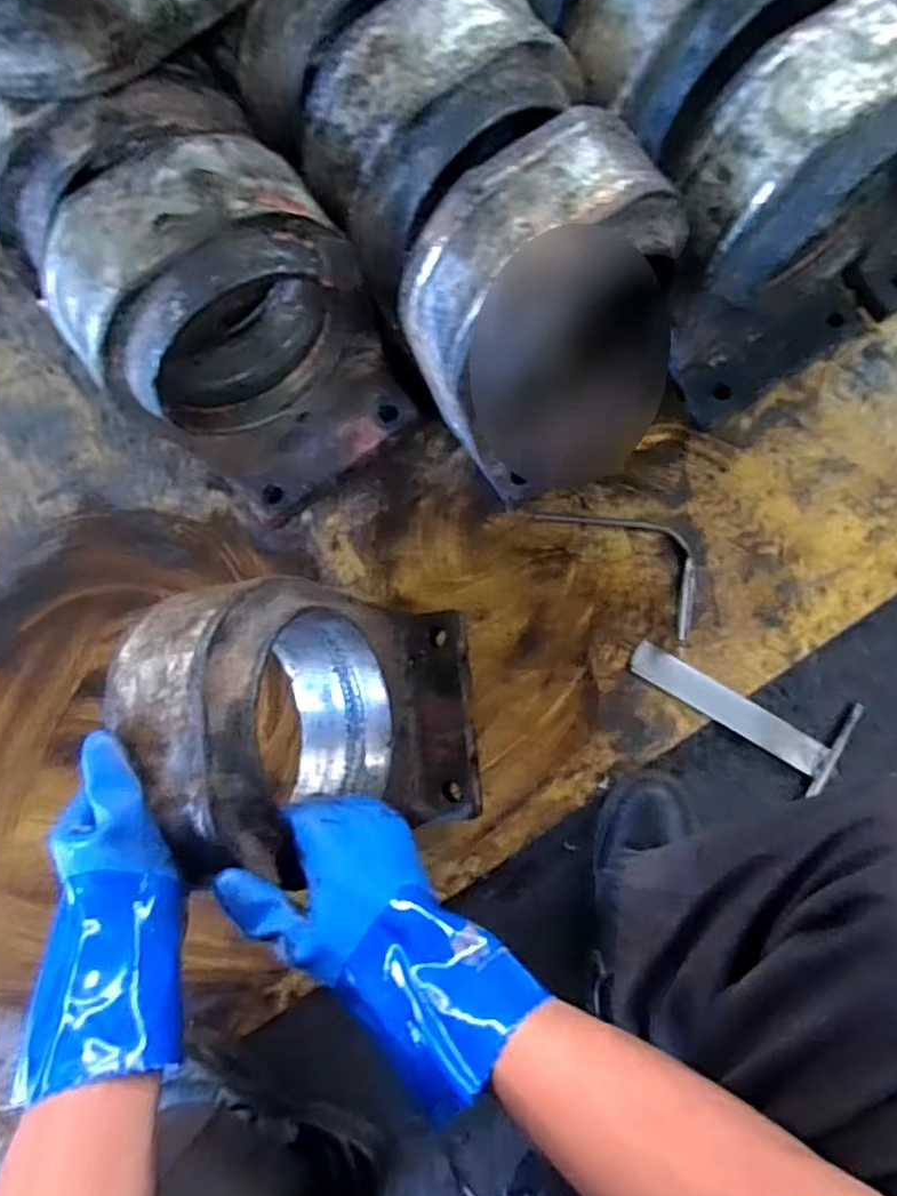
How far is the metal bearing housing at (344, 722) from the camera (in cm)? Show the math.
Endpoints: (103, 722), (471, 722)
Physical span ~ 30.6 cm
Span in the image = 471 - 103 = 368 px
Focal length ~ 690 px
Distance = focal length * physical span / span in the image = 690 * 30.6 / 368 = 57.4 cm
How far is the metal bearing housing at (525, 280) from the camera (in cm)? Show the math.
Endpoints: (565, 110), (565, 490)
Physical span ~ 33.3 cm
Span in the image = 490 - 110 = 380 px
Distance = focal length * physical span / span in the image = 690 * 33.3 / 380 = 60.5 cm
